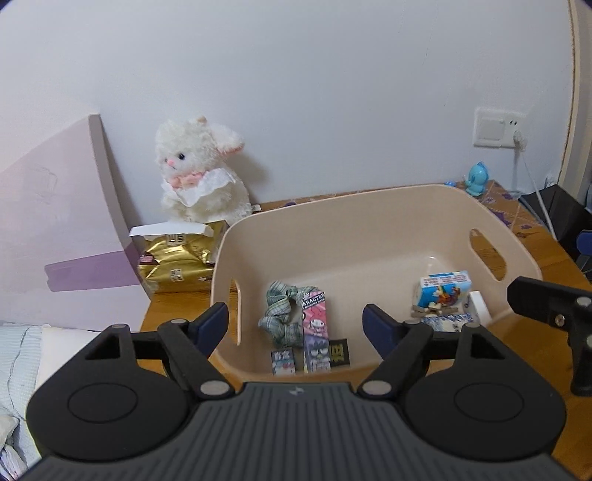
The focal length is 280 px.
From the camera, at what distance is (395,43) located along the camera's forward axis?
389 millimetres

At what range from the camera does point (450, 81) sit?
427mm

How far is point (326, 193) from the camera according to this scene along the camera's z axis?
1.910ft

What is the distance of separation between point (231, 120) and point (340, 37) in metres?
0.255

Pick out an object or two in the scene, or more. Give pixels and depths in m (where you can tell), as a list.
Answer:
- blue snack box (444, 291): 0.282 m
- white plush lamb (200, 178): 0.420 m
- hair clip (433, 308): 0.293 m
- pink board (56, 222)
- green plaid scrunchie (279, 313): 0.307 m
- gold foil bag (178, 263): 0.382 m

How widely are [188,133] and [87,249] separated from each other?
387mm

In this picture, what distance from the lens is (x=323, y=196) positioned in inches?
22.94

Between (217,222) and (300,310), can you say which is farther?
(217,222)

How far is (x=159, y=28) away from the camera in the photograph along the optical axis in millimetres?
345

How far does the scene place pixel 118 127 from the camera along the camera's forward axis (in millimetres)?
453

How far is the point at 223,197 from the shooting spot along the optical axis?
0.435 m

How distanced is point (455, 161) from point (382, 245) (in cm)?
35.2

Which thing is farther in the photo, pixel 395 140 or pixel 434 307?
pixel 395 140

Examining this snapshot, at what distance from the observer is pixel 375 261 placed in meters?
0.379

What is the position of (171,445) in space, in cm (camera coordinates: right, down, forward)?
(-2.4, 4.0, 3.8)

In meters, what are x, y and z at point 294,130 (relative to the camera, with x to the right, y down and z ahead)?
(-0.005, -0.209, 0.495)

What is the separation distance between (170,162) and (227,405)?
1.408 feet

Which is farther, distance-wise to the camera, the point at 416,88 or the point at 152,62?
the point at 416,88
